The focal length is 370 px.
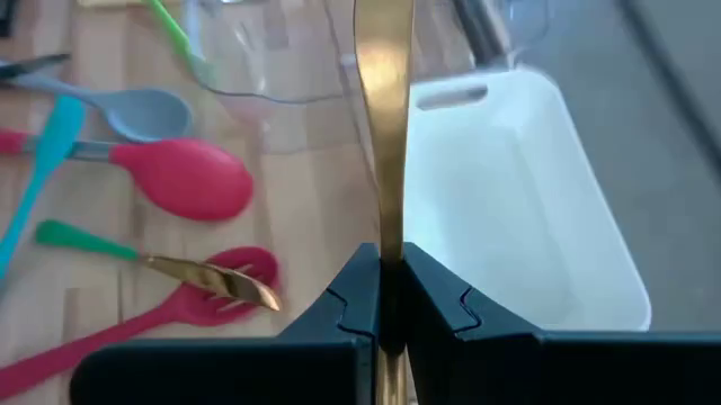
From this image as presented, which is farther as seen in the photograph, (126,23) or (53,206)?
(126,23)

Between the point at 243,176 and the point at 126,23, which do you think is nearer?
the point at 243,176

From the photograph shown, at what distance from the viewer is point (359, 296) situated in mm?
72

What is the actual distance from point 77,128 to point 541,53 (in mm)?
1285

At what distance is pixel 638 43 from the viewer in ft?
3.970

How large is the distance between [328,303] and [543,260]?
275 millimetres

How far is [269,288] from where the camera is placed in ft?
0.918

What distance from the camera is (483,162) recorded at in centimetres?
32.5

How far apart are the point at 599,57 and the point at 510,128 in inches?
45.70

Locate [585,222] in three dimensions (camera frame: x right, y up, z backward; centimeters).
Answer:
(15.7, -1.5, -25.2)

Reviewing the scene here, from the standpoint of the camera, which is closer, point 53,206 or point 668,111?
point 53,206

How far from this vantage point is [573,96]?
113.9 cm

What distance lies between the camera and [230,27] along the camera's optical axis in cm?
38.9

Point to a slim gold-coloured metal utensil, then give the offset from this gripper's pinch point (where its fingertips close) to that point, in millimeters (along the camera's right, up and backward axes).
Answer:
(383,146), offset (-3, 34, 3)

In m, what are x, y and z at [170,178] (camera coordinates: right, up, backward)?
(-0.151, 0.018, -0.295)

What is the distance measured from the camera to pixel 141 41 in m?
0.384

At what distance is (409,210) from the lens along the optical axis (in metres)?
0.316

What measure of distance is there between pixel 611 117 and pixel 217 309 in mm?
1260
